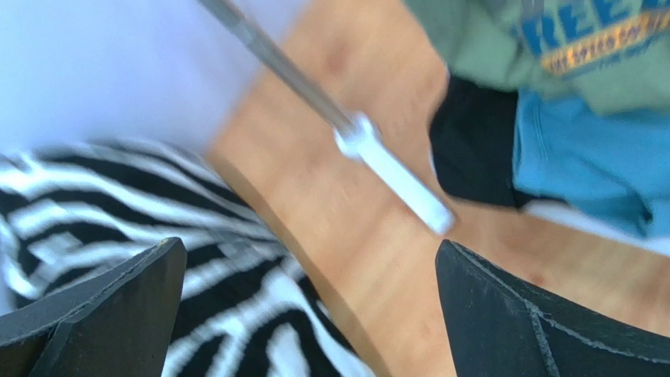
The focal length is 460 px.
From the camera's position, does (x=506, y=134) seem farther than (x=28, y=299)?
No

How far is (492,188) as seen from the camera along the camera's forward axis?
1.281ft

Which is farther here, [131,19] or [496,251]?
[131,19]

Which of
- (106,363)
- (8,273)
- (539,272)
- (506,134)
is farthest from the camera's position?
(8,273)

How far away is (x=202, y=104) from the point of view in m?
0.809

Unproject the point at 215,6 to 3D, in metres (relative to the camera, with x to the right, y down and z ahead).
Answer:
(-0.108, -0.163, 0.407)

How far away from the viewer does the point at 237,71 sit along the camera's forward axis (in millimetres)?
815

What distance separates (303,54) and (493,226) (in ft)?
1.407

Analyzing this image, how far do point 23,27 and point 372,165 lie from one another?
49.5cm

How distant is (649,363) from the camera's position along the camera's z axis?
0.058 metres

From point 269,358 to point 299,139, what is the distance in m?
0.364

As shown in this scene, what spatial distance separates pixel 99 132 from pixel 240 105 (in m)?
0.237

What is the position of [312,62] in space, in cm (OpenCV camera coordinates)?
(-3.8, -20.5, 74.7)

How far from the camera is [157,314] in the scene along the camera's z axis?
121mm

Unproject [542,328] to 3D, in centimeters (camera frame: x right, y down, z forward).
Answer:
(3.7, 2.5, 8.3)

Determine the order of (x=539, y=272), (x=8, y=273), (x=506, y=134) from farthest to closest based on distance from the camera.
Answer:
1. (x=8, y=273)
2. (x=539, y=272)
3. (x=506, y=134)

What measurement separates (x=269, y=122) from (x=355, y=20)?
210 mm

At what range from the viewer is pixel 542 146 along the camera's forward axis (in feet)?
1.159

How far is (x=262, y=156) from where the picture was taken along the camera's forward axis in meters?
0.747

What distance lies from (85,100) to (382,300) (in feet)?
1.738

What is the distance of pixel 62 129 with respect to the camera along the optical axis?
684 mm

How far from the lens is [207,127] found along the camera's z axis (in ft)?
2.757
